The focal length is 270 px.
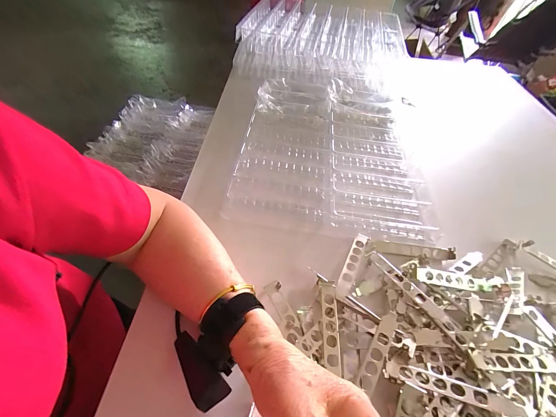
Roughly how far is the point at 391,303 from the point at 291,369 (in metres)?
0.196

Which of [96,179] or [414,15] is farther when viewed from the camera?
[414,15]

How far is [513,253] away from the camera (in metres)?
0.412

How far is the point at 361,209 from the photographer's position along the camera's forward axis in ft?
1.495

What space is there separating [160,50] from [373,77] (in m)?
2.206

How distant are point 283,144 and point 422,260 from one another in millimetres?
321

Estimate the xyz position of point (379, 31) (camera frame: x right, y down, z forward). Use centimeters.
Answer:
(26.3, -45.5, 69.1)

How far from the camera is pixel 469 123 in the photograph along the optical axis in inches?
41.58

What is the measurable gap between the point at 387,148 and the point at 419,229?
19.2cm

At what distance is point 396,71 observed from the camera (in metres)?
0.687

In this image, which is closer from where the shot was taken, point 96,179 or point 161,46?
point 96,179

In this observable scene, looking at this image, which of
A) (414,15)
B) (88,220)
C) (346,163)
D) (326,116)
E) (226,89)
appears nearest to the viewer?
(88,220)

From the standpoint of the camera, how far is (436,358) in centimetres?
30.4

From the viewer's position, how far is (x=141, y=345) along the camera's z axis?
29.2 cm

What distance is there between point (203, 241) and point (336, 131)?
409 millimetres

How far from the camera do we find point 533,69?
67.66 inches

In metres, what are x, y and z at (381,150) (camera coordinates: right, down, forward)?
(0.215, -0.120, 0.554)

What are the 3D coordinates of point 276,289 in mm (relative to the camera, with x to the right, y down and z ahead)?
(-2, 105, 346)

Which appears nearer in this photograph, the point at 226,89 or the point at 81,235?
the point at 81,235

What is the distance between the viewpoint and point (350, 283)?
1.131ft

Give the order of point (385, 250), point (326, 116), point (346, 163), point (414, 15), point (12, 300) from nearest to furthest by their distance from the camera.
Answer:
point (12, 300) → point (385, 250) → point (346, 163) → point (326, 116) → point (414, 15)

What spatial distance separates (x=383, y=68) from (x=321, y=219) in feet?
1.587

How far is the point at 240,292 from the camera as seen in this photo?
0.885 ft
